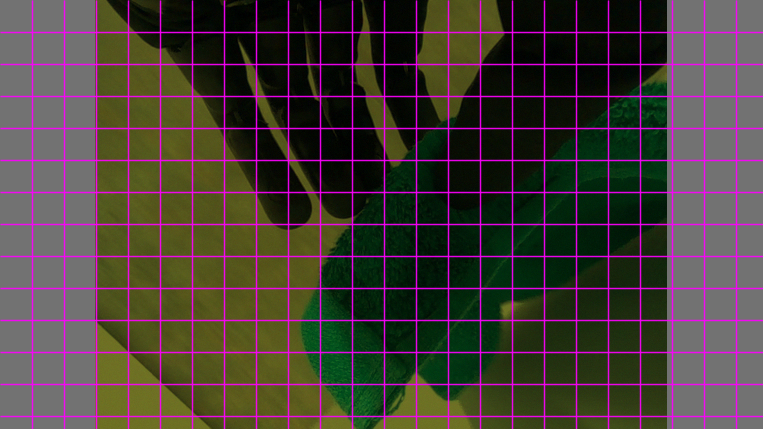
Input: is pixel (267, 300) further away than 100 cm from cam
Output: nope
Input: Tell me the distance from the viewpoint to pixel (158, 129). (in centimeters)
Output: 54.6 cm
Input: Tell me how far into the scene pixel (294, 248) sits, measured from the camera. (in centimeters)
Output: 57.7 cm
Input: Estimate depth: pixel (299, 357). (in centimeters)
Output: 57.9 cm
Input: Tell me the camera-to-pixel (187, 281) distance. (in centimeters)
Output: 55.4 cm
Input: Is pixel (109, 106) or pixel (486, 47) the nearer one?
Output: pixel (109, 106)
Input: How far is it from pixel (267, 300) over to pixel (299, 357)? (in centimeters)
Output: 10.8 cm
